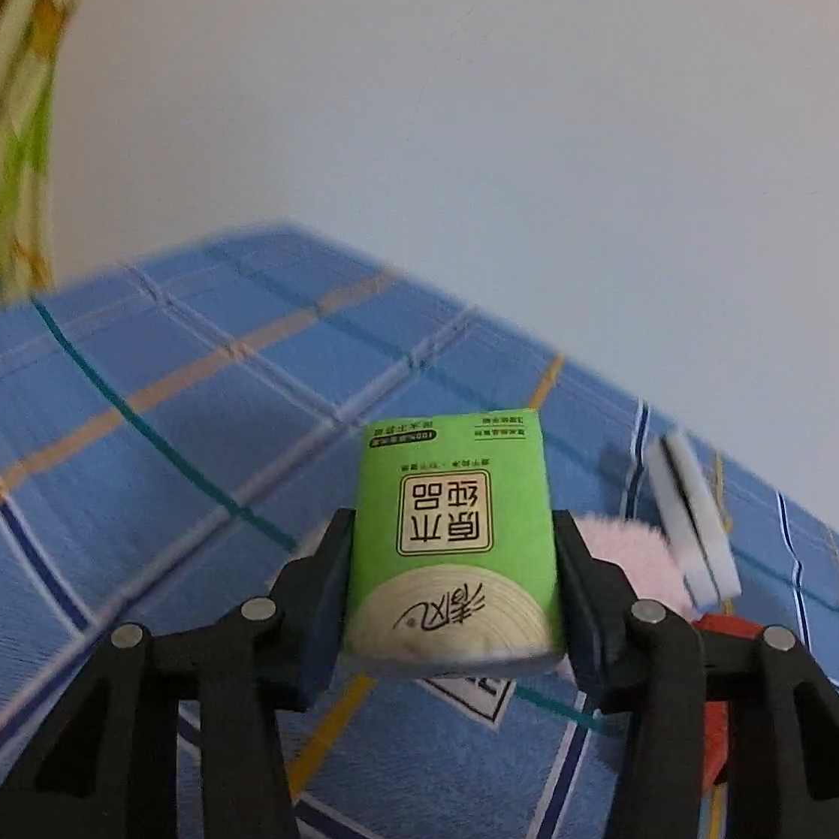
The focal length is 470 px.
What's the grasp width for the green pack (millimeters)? 44
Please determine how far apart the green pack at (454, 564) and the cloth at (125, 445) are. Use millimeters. 152
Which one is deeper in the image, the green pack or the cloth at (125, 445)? cloth
